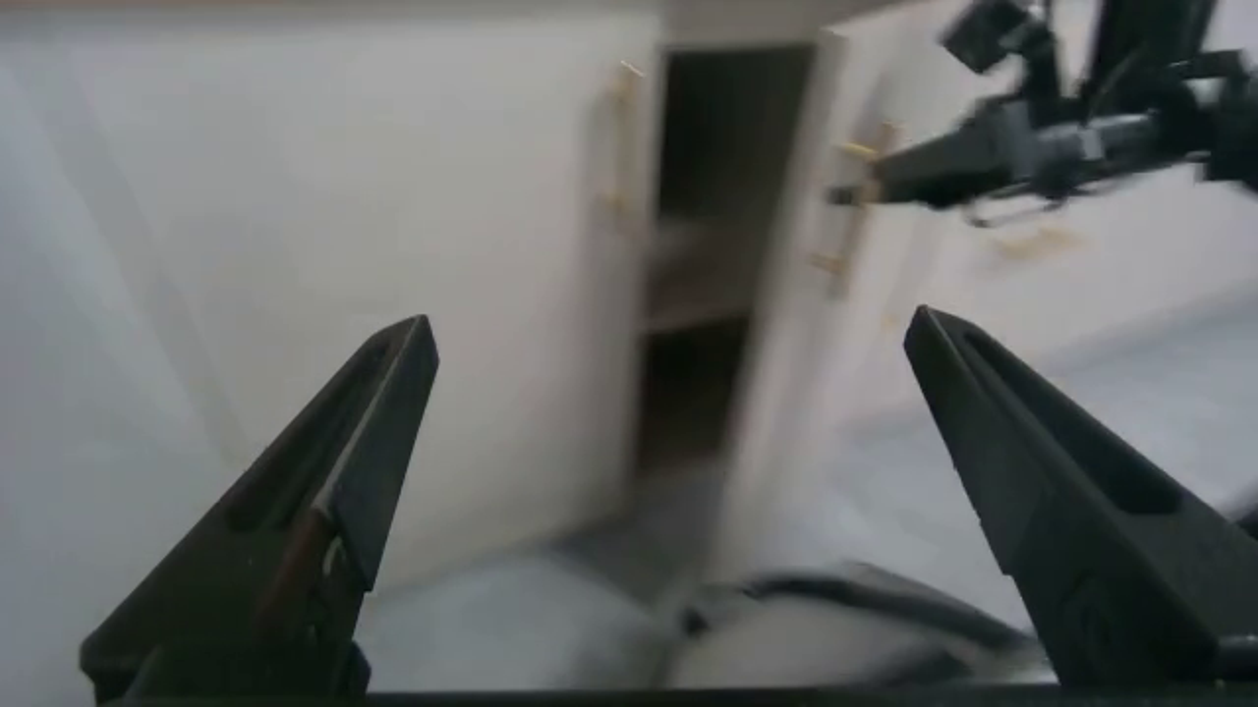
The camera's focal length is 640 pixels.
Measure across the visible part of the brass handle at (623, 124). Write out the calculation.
Physical size ≈ 12.9 cm
Opposite edges: (615, 214), (630, 64)
Size in the image = √((630 - 615)² + (214 - 64)²) = 151 px
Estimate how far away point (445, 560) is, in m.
0.80
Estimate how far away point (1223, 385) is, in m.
1.25
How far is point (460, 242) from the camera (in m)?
0.53
